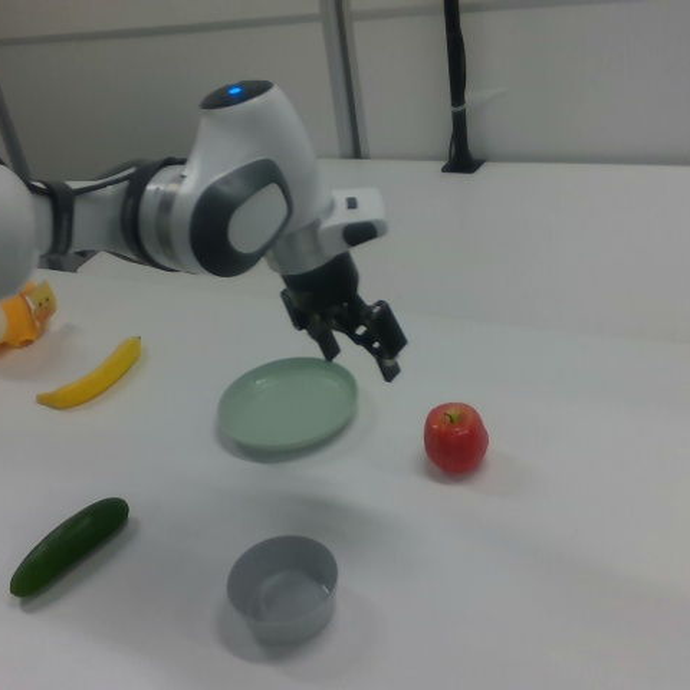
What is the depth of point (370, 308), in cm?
87.6
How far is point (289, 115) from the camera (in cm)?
77.2
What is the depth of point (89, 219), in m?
0.775
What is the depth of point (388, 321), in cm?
87.8
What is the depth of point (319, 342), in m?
0.984
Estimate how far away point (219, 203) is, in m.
0.725
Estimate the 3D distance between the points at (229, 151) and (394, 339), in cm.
27.5
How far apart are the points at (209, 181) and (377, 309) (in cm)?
23.2
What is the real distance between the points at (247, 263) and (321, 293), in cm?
12.5
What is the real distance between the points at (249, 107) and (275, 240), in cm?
13.3
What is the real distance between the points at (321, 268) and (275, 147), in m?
0.142
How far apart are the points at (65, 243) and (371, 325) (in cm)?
30.7
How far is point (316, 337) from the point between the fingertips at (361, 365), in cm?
6.0
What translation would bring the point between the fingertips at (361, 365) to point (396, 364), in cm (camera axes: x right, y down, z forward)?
3.2, -0.3, -5.1
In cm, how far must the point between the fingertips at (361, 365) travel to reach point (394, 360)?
6.2
